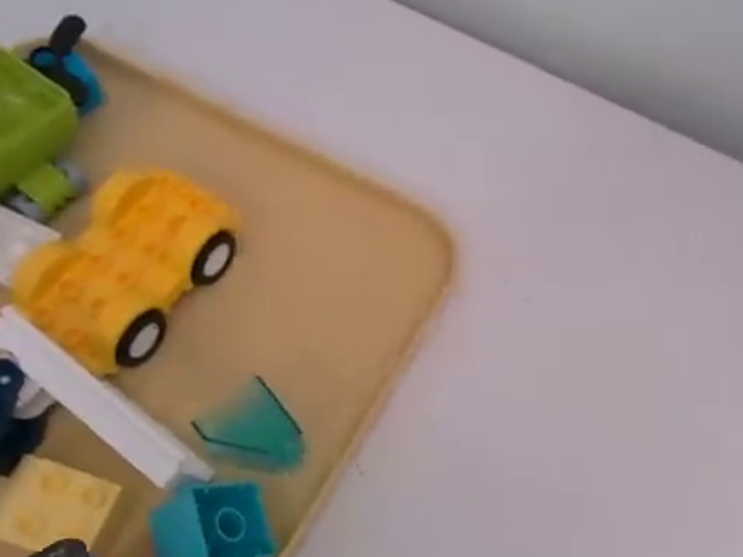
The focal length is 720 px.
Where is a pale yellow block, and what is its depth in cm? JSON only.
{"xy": [54, 504], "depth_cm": 26.8}
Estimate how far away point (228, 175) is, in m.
0.362
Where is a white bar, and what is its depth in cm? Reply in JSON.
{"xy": [96, 397], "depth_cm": 26.4}
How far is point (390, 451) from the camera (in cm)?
31.1
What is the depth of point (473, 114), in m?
0.398
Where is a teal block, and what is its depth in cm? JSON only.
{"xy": [212, 532], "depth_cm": 26.8}
